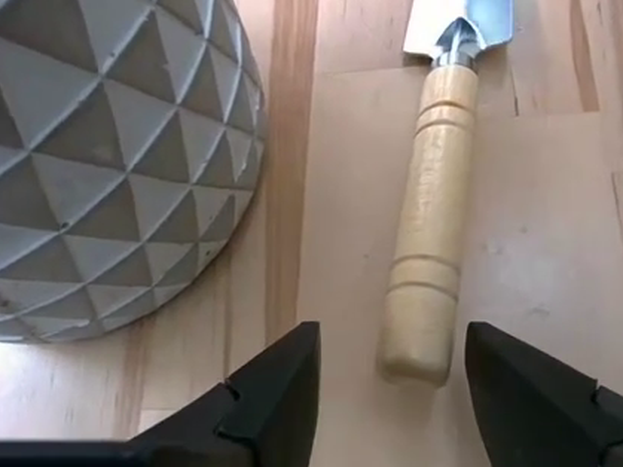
Operator: Measuring sideways from the small wooden-handled trowel at <458, 26>, which edge of the frame, right or left, could a ruler reach in the shortest distance?
Robot: Right.
Operator: Which side of the image is free of the small wooden-handled trowel at <458, 26>, right or left?
Robot: Left.
